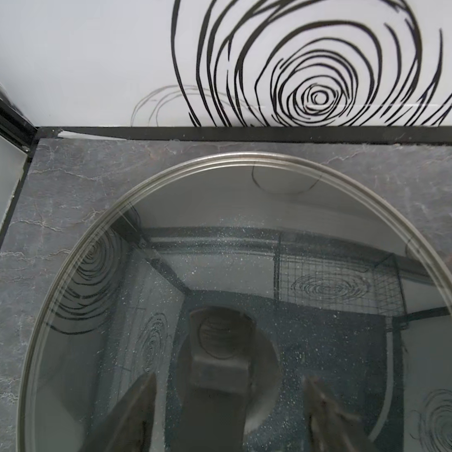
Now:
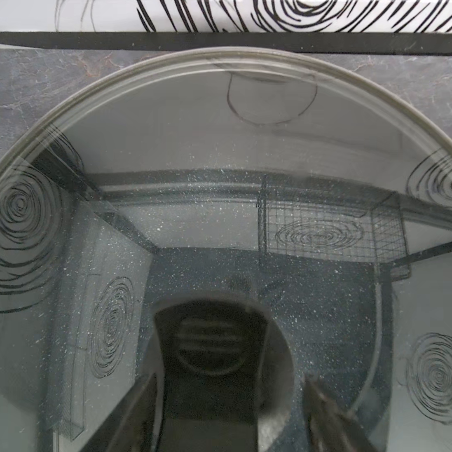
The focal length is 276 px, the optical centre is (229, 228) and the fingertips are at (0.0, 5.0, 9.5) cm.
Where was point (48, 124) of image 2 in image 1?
[125, 200]
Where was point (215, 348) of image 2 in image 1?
[224, 339]
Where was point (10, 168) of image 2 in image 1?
[98, 229]
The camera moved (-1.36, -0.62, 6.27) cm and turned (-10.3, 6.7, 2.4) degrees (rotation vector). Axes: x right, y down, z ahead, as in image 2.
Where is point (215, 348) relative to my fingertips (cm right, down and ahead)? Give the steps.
Match in image 1: (224, 339)
Lens distortion: small
Without the rotation = (224, 339) rotated by (10.3, -6.7, -2.4) degrees = (196, 286)
Shift in y = 286 - 348 = -62 px
Pixels from centre = 286 - 228 = 58 px
Depth = (focal length · move down - pixels from centre · move ahead) / shift = (276 · (-0.62) - 58 · 6.27) / (-62) = (-171.12 - 363.66) / (-62) = -534.78 / (-62) = 8.6 cm
Right of the camera ≈ -0.4 cm
Down from the camera ≈ 3.5 cm
From the fingertips = (right, down, depth) - fingertips = (-0.4, 3.5, 8.6) - (0.0, 5.0, 9.5) = (-0.4, -1.5, -0.9) cm
Between the fingers? maybe
